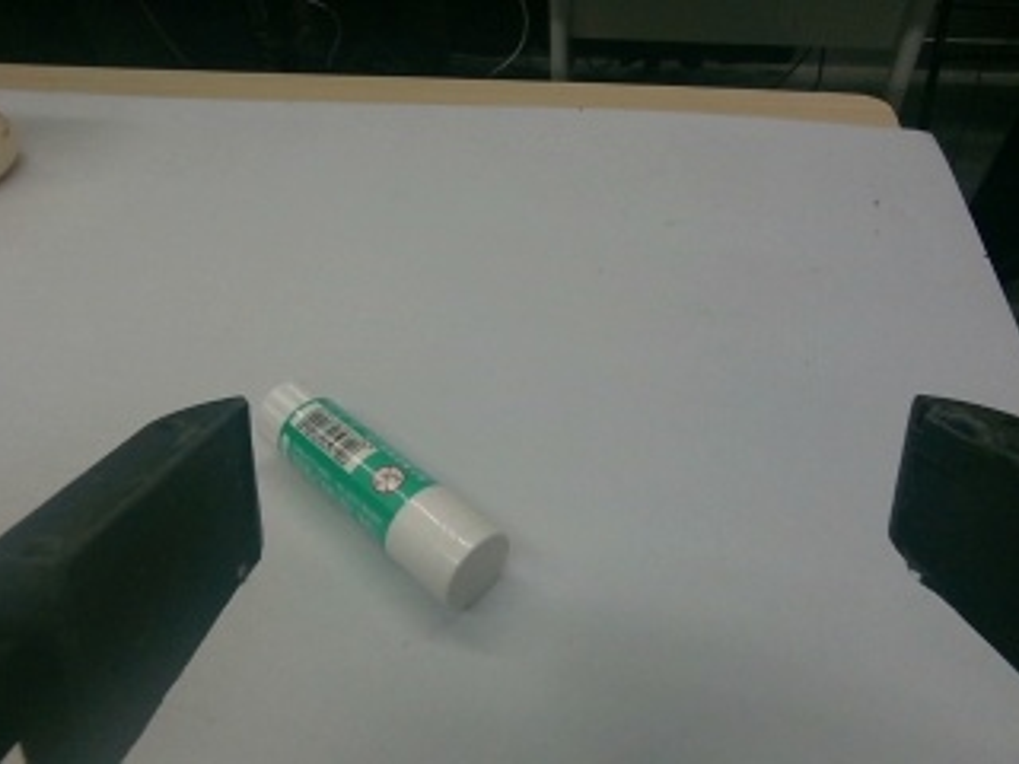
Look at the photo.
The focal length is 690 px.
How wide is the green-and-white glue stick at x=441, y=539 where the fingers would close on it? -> 2.2 centimetres
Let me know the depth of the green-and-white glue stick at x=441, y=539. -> 18.7 centimetres
